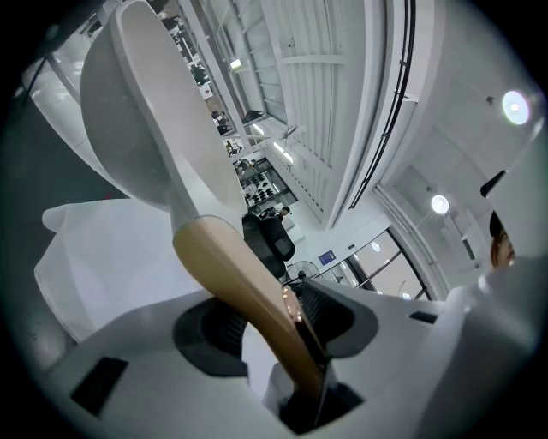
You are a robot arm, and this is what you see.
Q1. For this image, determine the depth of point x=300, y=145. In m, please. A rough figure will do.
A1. 3.04

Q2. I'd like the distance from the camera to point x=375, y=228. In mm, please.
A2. 3577

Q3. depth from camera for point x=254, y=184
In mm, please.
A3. 5528

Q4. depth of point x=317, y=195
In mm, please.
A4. 3892

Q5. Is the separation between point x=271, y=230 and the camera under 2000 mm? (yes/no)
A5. Yes

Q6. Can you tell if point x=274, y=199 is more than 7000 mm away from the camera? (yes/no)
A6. No

